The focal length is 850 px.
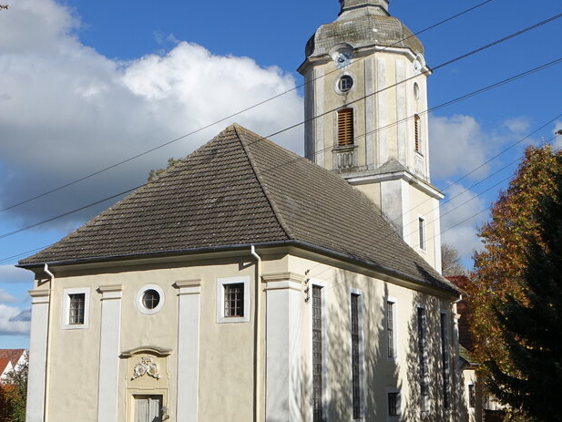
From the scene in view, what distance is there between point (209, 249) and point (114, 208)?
16.5 feet

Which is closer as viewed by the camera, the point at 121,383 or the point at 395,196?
the point at 121,383

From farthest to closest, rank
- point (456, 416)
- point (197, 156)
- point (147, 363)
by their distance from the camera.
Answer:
point (456, 416) → point (197, 156) → point (147, 363)

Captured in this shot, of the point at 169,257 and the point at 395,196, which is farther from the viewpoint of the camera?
the point at 395,196

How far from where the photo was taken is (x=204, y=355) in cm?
2214

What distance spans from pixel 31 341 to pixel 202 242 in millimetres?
6059

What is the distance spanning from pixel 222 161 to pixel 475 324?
42.3ft

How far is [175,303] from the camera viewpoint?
74.8 ft

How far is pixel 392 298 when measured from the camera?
27436mm

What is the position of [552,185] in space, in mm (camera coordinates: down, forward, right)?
(-858, 28556, 9158)

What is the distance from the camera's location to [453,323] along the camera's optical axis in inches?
1293

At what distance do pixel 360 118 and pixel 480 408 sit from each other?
584 inches

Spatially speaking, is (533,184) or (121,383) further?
(533,184)

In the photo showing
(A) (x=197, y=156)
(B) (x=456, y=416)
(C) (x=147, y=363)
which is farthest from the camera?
(B) (x=456, y=416)

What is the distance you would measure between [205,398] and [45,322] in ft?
19.0

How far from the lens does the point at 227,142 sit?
27278mm

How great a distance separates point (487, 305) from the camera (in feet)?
103

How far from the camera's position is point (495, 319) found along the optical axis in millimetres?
29222

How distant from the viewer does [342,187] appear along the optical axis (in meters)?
32.5

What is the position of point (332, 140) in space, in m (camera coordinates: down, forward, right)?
(-2.88, 35.00, 2.14)

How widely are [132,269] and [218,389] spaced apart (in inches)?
171

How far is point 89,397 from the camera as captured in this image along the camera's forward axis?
23.3 metres

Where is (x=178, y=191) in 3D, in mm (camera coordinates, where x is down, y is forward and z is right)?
(-572, 25580, -3066)
